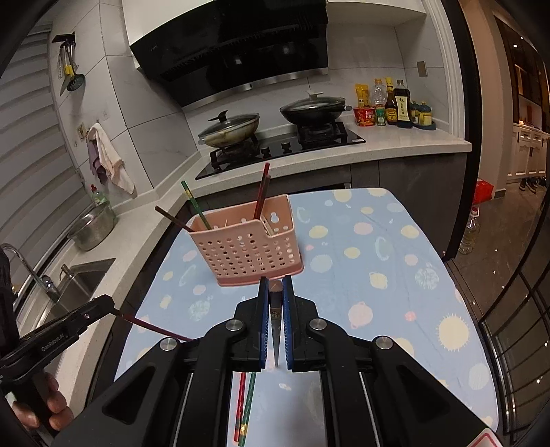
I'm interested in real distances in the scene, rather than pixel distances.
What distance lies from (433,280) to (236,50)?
46.50 inches

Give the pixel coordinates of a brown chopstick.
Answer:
(276, 320)

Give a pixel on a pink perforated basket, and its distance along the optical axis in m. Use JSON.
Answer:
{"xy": [246, 248], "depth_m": 0.372}

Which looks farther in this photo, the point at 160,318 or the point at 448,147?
the point at 448,147

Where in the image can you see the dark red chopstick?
(154, 327)

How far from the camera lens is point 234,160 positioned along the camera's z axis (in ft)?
3.173

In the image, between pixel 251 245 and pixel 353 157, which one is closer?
pixel 251 245

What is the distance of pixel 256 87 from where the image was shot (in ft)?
3.458

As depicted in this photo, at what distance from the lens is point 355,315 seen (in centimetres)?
31.3

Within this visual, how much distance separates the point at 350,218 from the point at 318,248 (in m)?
0.131

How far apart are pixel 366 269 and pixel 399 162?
0.584 m

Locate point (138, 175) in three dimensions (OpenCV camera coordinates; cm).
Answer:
(-61.5, -24.8, 78.2)

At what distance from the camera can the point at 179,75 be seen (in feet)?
2.720

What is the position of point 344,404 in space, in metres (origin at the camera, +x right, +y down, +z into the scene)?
(0.017, 0.043, 0.038)

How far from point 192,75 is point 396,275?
49.36 inches

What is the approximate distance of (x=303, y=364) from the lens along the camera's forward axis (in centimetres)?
6.1

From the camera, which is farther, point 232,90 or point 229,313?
point 232,90

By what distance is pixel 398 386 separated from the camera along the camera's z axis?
40mm

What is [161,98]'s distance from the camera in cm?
87.9

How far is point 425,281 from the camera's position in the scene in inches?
12.43
